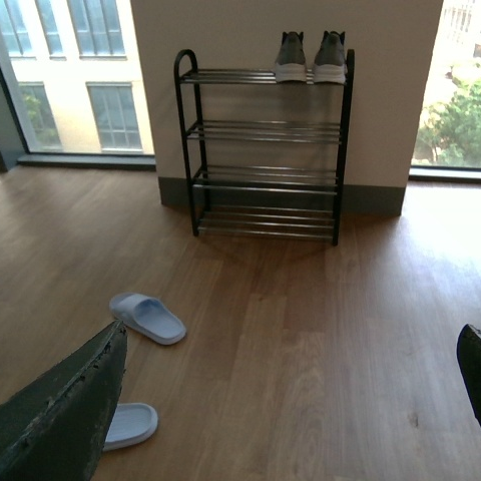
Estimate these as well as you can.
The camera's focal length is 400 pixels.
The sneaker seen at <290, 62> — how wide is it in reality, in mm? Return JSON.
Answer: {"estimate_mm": 74}
